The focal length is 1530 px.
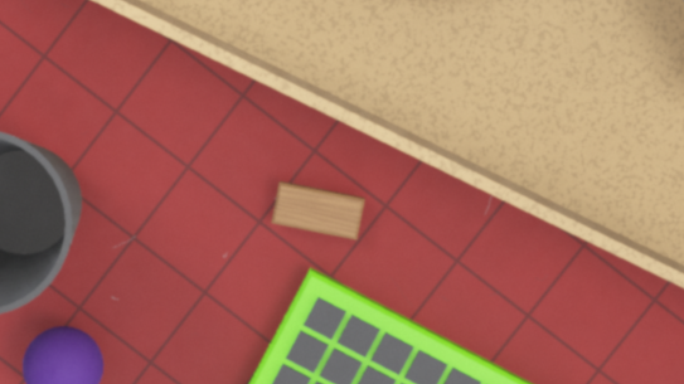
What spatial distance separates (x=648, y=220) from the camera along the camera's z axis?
30.40 inches

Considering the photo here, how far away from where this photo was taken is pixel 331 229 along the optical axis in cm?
76.4

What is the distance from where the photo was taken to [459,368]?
0.768 m

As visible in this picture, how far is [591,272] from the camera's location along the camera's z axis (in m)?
0.778

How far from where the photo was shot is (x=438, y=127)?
0.769m

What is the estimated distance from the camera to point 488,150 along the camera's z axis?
2.524ft

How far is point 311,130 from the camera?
2.533 feet

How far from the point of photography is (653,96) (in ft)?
2.515

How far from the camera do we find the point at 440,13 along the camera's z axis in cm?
76.3
